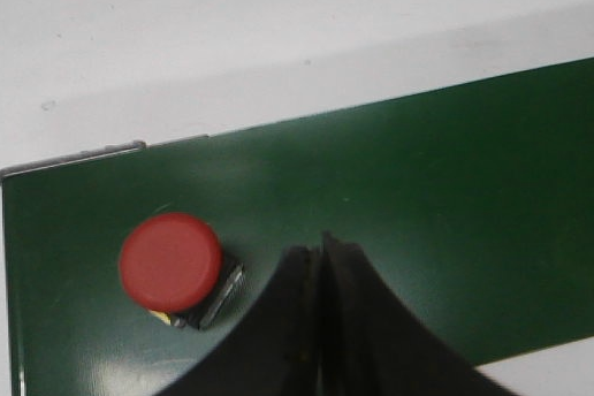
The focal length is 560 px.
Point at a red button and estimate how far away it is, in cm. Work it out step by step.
Pixel: (170, 259)
Opposite edges: (136, 228), (204, 296)
Size in the image = √((204 − 136)² + (296 − 228)²) = 96 px
Actual size ≈ 3.8 cm
Depth = focal length × actual size / size in the image = 560 × 3.8 / 96 = 22.2 cm
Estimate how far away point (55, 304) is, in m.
0.280
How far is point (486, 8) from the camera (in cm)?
42.5
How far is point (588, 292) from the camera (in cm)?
28.7
